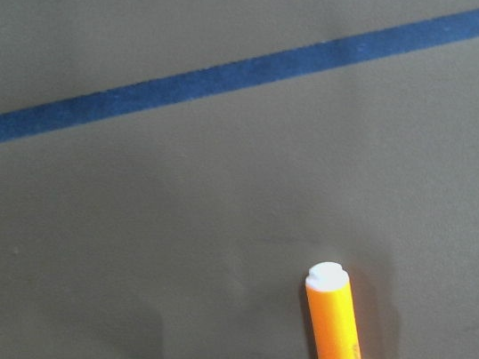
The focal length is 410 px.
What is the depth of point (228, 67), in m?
0.15
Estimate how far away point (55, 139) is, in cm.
15.2
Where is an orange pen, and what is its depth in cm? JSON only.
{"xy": [327, 282], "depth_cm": 15.0}
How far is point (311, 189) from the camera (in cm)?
15.6
